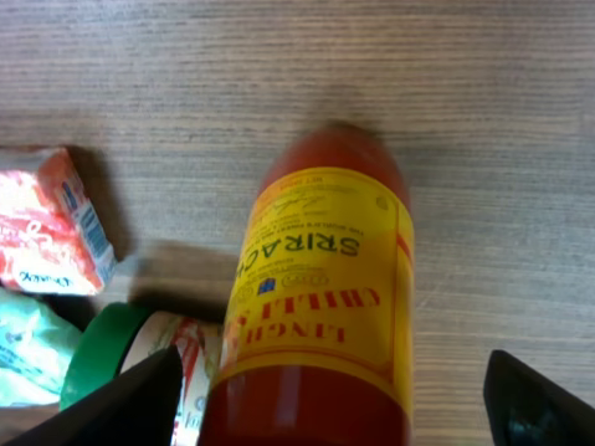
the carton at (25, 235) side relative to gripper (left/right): left
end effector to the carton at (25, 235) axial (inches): 3.6
